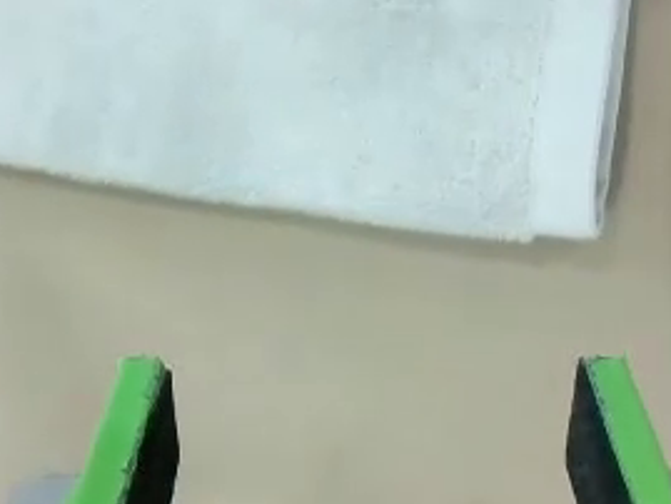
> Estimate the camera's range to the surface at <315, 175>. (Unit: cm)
The surface at <315, 175> sits about 28.7 cm away.
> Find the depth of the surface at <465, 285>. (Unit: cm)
Depth: 28.0 cm.
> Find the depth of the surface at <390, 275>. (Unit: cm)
It's about 28.9 cm away.
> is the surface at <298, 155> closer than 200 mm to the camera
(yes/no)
no
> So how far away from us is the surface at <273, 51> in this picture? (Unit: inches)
Around 11.0 in.
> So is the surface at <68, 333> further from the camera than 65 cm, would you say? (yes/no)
no
